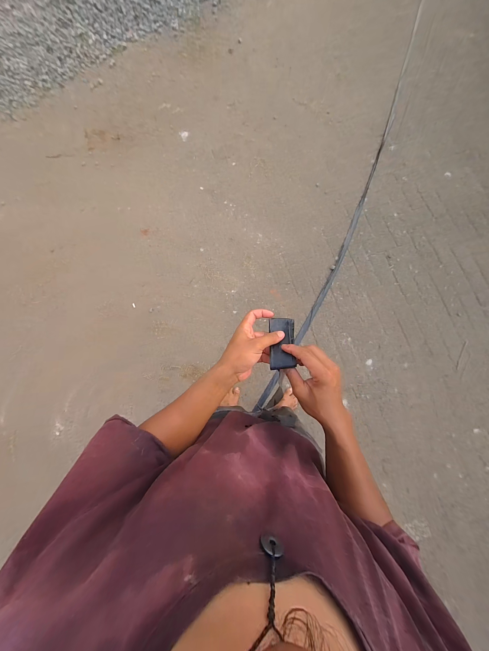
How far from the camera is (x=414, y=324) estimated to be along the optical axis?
53.58 inches

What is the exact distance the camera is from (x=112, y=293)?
1.451 meters

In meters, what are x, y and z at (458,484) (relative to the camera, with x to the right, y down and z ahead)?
(1.141, 0.848, 1.219)

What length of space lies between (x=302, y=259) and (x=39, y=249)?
66.46 inches

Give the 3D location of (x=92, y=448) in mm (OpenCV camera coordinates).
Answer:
(-206, 166, 310)

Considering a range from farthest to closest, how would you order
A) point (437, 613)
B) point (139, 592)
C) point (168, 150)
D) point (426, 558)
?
1. point (168, 150)
2. point (426, 558)
3. point (437, 613)
4. point (139, 592)

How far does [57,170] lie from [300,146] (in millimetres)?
1744

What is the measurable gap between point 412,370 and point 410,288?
0.501 meters

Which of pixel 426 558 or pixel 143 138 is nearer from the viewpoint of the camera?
pixel 426 558

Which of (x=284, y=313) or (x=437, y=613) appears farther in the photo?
(x=284, y=313)

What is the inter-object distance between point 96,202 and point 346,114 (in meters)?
1.955

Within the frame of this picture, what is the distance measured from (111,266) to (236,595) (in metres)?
1.664

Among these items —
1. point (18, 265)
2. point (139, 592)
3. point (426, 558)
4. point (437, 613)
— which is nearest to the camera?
point (139, 592)

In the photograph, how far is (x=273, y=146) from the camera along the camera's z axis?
166.5 cm

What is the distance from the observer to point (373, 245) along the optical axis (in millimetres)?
1464

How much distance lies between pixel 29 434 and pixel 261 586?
174.3 cm

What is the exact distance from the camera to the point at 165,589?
0.166 meters

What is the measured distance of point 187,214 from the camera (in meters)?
1.542

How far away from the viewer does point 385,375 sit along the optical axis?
4.305ft

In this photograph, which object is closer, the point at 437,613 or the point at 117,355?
the point at 437,613

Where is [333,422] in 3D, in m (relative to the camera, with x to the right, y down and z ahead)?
(0.140, 0.152, 0.359)

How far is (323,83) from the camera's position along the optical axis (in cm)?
178.1

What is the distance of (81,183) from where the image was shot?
1601 millimetres
